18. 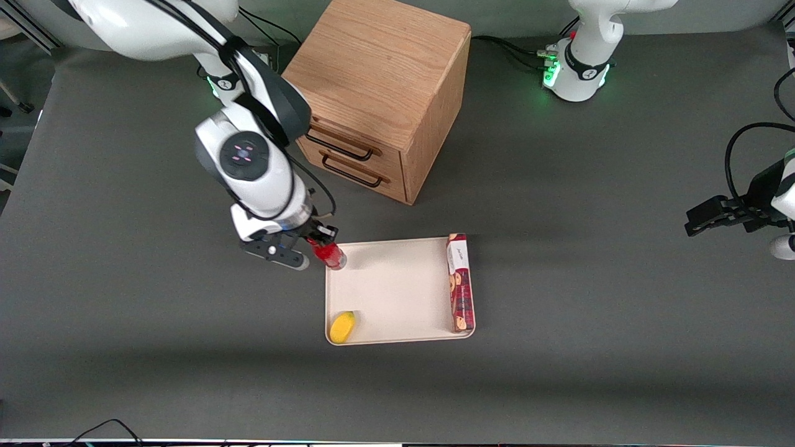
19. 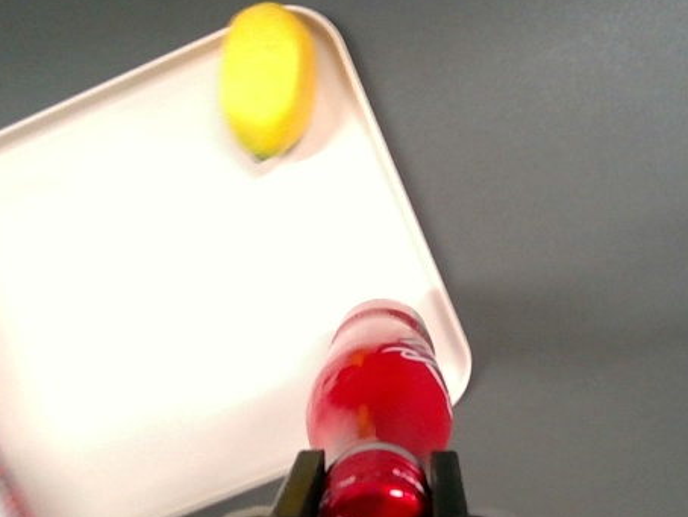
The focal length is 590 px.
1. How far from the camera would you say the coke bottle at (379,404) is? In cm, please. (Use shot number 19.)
16
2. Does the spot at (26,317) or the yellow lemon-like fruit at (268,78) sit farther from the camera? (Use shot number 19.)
spot at (26,317)
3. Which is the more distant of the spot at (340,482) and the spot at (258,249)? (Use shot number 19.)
spot at (258,249)
